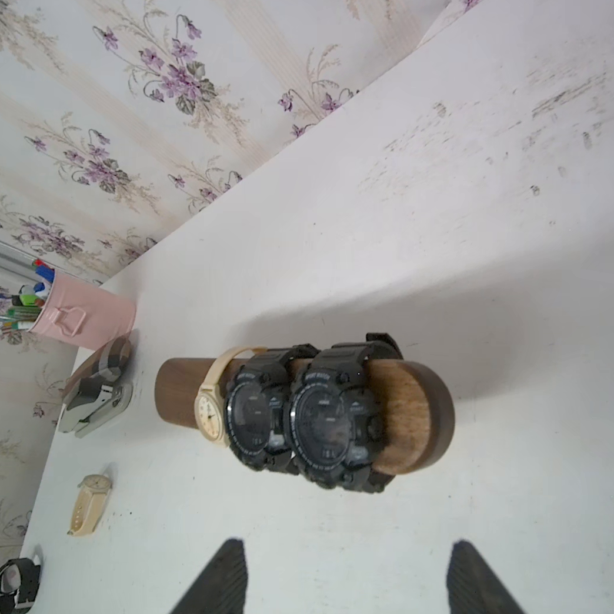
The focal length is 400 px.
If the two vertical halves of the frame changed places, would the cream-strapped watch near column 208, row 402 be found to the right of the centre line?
yes

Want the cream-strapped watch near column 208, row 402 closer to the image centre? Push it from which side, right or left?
left

